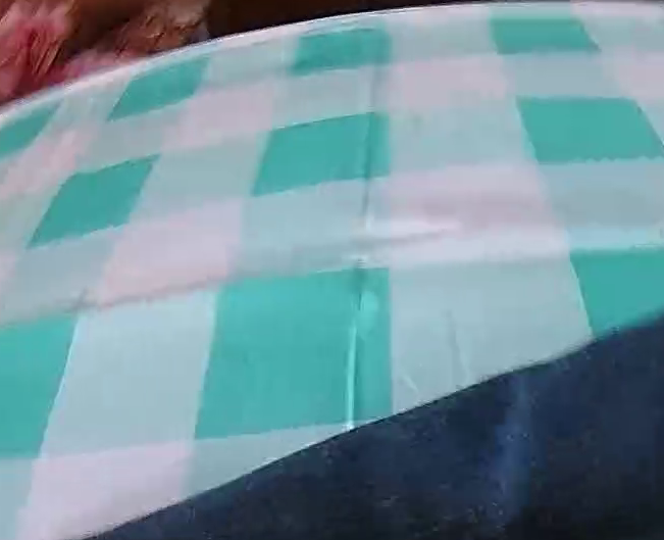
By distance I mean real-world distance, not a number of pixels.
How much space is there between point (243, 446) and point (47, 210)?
19.6 centimetres

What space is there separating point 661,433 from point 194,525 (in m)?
0.110

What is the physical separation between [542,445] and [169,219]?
0.183 m

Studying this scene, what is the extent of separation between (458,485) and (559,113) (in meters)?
0.197

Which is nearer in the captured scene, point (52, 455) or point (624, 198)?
point (52, 455)

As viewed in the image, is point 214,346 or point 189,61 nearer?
point 214,346

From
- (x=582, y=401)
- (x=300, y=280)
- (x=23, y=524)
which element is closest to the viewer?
(x=582, y=401)

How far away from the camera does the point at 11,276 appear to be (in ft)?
0.859

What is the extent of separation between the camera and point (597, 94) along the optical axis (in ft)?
0.904

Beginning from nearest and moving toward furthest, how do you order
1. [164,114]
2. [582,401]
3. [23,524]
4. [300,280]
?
[582,401]
[23,524]
[300,280]
[164,114]

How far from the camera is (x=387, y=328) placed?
0.605ft

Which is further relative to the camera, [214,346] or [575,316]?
[214,346]

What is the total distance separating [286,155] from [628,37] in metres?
0.215

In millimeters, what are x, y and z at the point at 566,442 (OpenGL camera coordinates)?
(51, -37, -127)

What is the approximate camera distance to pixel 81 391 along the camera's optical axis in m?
0.196

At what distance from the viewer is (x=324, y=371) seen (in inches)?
6.99

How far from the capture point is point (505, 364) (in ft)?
0.537

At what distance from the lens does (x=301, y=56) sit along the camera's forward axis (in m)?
0.363

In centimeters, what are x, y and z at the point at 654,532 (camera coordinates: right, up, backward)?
(6.5, -5.3, -10.8)

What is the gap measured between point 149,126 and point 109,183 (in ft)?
0.177

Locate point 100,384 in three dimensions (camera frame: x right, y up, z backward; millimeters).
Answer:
(-78, -34, -196)

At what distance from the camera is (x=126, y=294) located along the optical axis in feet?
0.746

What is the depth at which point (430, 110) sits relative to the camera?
0.930ft
